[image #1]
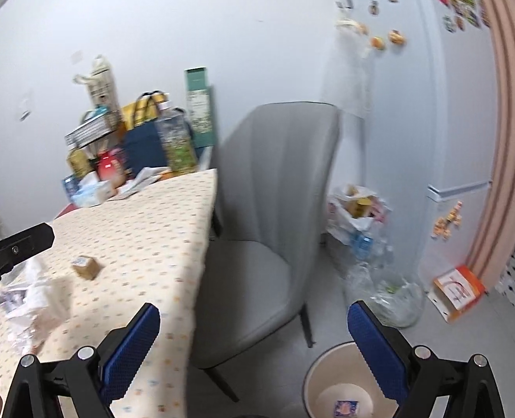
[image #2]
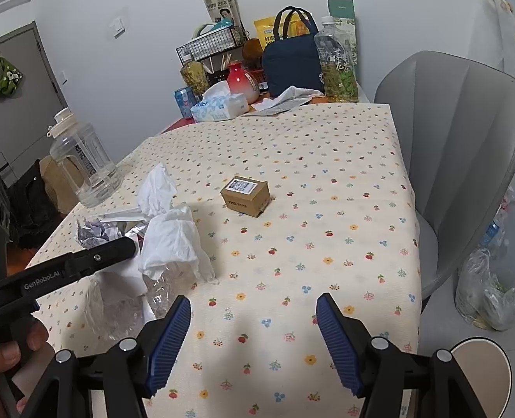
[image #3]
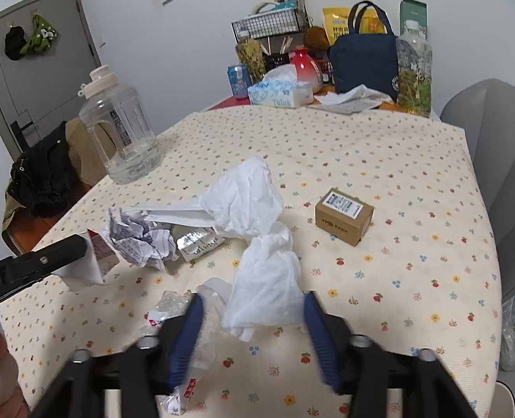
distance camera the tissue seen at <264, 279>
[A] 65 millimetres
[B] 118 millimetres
[B] 118 millimetres
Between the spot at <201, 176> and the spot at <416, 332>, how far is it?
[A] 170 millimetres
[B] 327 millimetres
[B] 327 millimetres
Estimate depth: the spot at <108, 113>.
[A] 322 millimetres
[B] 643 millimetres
[A] 322 millimetres
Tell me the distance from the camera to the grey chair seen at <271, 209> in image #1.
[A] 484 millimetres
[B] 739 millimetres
[B] 739 millimetres
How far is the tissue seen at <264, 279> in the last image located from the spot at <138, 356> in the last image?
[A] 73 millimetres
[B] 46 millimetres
[A] 73 millimetres
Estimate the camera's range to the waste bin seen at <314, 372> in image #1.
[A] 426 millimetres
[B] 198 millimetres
[A] 426 millimetres
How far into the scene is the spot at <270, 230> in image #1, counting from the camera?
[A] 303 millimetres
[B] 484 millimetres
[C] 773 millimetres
[C] 773 millimetres
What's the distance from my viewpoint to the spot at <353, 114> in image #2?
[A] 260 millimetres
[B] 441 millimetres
[B] 441 millimetres
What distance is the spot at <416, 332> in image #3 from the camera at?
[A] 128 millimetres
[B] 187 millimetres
[A] 128 millimetres
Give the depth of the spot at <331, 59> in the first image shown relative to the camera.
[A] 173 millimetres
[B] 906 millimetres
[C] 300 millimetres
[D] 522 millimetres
[B] 906 millimetres
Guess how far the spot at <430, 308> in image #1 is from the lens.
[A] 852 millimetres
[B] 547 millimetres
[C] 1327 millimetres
[A] 852 millimetres
